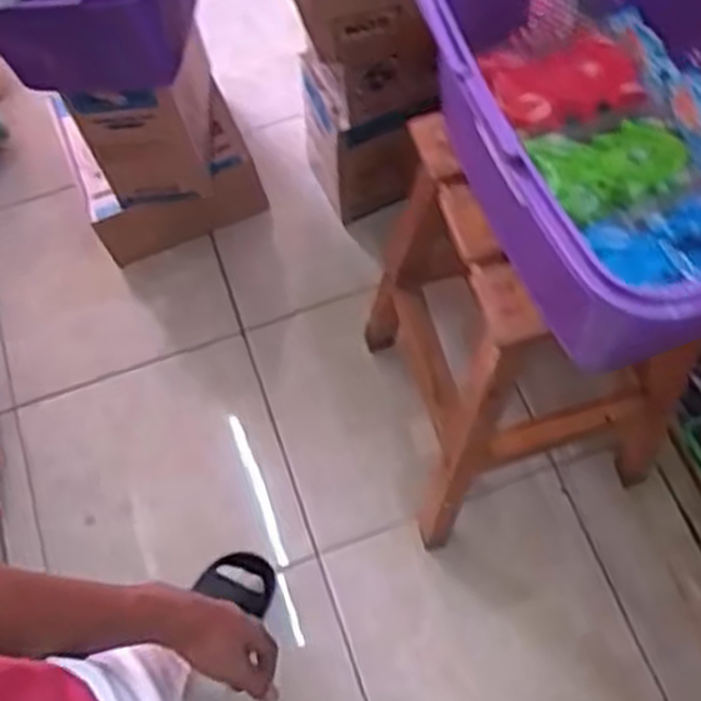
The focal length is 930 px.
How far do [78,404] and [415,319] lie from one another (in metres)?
0.610

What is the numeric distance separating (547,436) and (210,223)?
2.307ft

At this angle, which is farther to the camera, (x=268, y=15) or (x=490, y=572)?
(x=268, y=15)

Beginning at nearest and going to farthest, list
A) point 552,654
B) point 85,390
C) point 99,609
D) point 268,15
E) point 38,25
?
1. point 99,609
2. point 38,25
3. point 552,654
4. point 85,390
5. point 268,15

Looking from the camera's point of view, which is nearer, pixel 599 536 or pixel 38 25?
pixel 38 25

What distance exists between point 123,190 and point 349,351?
0.452 meters

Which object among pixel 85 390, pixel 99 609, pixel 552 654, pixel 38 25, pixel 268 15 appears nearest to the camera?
pixel 99 609

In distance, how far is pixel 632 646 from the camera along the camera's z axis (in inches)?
54.27

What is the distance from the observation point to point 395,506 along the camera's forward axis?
1460mm

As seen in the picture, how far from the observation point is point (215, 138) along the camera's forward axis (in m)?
1.506

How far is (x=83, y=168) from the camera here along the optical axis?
1.507 meters

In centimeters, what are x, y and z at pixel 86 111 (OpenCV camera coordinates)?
(-36.9, -33.5, 126.8)

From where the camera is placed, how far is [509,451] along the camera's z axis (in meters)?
1.172

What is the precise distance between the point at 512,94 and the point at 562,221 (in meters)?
0.210

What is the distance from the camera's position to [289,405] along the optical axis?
5.058ft

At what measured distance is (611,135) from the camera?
2.763ft

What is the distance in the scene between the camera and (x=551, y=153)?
2.633 feet

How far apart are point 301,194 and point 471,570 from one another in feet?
2.487

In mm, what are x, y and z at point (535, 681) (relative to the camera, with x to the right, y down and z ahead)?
(262, 463, 1380)

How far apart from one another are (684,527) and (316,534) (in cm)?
56.9

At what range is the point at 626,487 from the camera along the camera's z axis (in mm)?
1438

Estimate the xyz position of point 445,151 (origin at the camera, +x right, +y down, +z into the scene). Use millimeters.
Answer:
(100, -211, 961)
